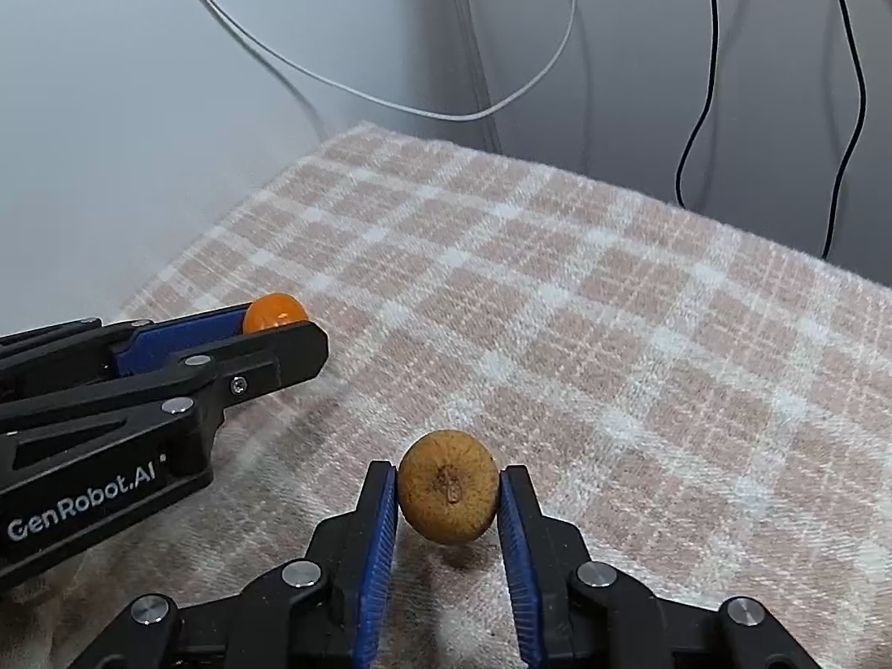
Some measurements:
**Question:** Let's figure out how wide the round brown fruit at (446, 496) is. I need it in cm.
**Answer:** The breadth of the round brown fruit at (446, 496) is about 2.3 centimeters.

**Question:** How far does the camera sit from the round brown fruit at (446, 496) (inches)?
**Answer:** From the lens, the round brown fruit at (446, 496) is about 4.3 inches away.

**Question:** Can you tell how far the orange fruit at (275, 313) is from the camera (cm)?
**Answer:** The depth of the orange fruit at (275, 313) is 16.2 centimeters.

